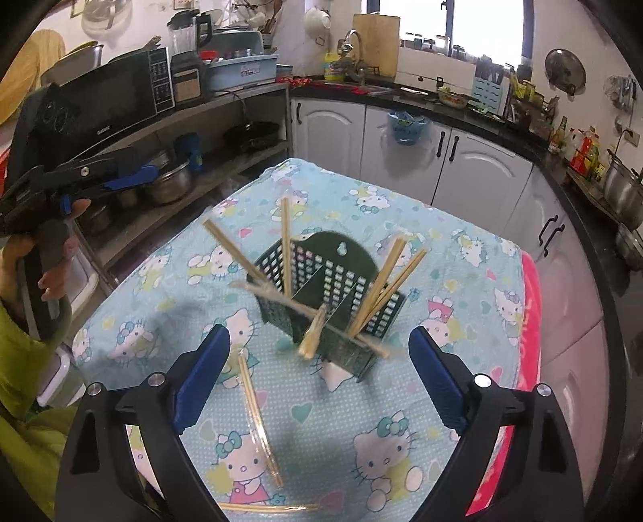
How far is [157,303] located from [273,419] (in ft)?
0.96

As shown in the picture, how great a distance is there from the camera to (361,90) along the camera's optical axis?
0.95 meters

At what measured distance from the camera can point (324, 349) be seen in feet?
0.99

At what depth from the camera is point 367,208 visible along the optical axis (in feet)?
1.88

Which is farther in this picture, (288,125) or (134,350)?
(288,125)

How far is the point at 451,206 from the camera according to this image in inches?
42.70

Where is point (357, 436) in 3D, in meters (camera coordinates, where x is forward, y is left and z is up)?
(0.253, -0.048, -0.220)

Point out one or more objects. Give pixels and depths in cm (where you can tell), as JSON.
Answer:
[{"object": "light blue cartoon-cat cloth", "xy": [354, 405], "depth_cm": 28.3}, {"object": "dark green perforated utensil holder", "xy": [333, 288], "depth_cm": 32.7}, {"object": "microwave", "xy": [116, 101]}]

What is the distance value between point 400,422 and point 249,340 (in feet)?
0.81

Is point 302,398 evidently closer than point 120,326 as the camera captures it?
Yes

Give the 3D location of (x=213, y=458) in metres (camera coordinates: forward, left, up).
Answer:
(0.220, 0.137, -0.252)

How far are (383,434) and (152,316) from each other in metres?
0.42

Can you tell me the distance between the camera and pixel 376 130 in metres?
1.03

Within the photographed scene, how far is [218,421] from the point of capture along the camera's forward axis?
0.848 feet

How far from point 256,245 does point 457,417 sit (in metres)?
0.47

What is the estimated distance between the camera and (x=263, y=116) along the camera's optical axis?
1.28 meters

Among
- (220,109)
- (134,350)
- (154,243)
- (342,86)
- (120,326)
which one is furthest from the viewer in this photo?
(220,109)

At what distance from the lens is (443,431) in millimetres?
244
